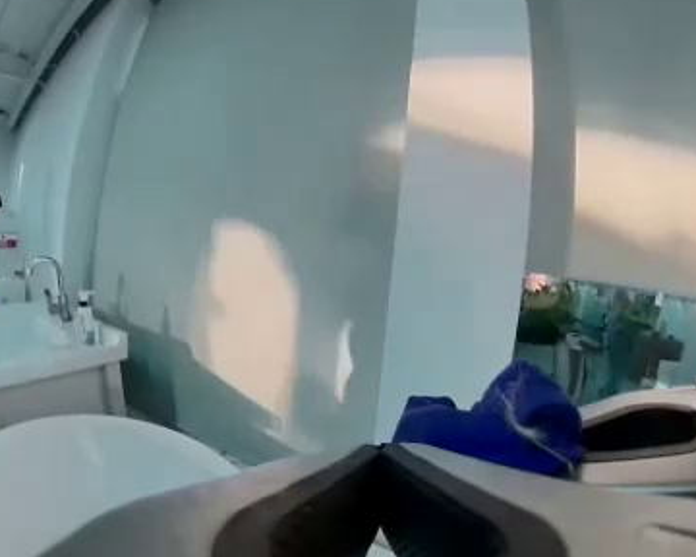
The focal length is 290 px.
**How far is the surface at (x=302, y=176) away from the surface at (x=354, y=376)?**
0.506 m.

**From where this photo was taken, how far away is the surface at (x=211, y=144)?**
0.879 m.

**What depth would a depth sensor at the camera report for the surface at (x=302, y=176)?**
0.729 m.

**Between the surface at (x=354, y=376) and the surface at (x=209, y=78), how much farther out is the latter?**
0.266 m.

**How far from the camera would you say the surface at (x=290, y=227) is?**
0.736 m.

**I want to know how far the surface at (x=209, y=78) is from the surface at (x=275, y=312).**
0.882 m.

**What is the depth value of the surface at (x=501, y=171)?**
0.393 m.

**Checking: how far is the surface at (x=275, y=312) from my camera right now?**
0.746 m.

